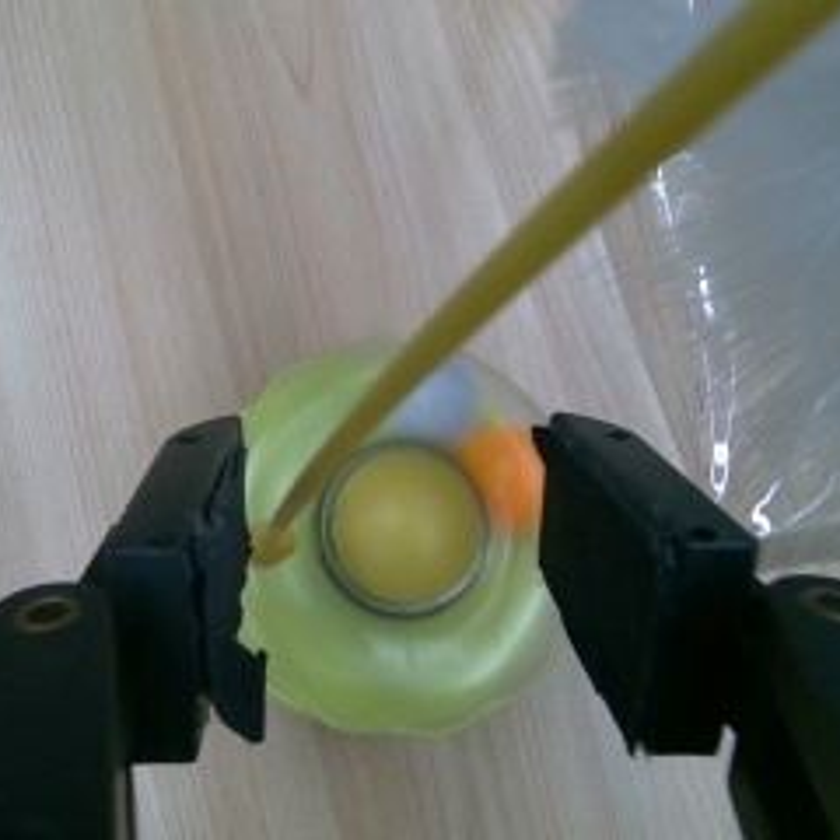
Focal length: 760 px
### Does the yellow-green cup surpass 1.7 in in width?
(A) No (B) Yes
(A) No

